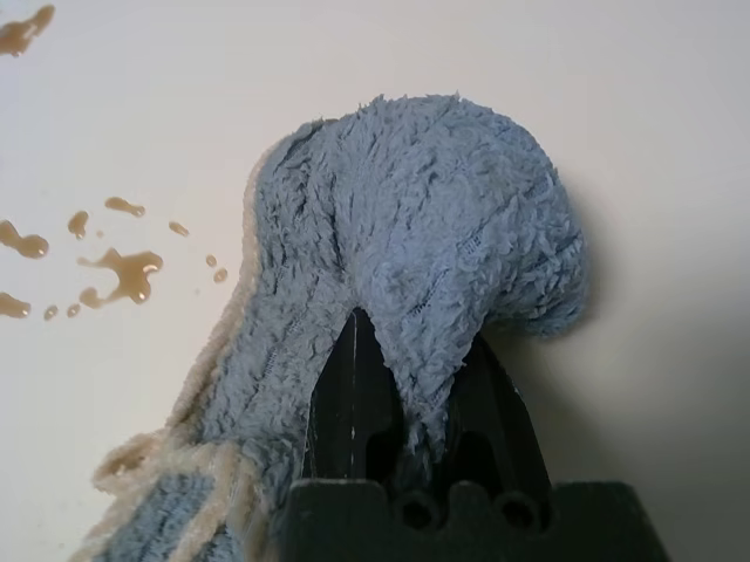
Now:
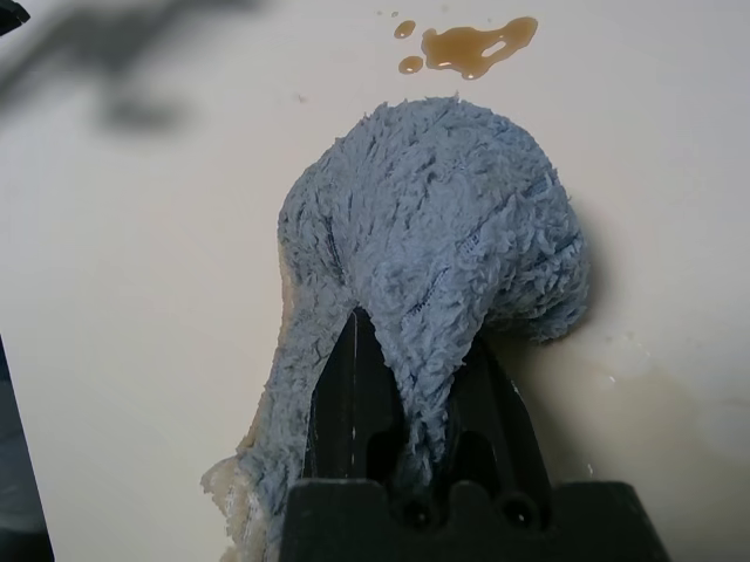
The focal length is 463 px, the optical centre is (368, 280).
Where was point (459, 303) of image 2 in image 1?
moved
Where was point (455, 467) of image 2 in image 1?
on the gripper
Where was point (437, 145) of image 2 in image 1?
moved
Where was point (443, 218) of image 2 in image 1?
moved
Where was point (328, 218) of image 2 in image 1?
moved
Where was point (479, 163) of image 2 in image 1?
moved
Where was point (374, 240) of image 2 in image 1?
moved
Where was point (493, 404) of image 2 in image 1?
on the gripper
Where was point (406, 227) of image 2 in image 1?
moved
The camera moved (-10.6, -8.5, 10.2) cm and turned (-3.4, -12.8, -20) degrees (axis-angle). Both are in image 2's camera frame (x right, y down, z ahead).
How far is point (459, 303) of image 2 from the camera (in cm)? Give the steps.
Same point in image 1: it moved, so can't triangulate
Estimated depth ~ 8.6 cm
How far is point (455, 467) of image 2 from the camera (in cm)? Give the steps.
Same point in image 1: it moves with the camera, so can't triangulate
Estimated depth ~ 8.2 cm
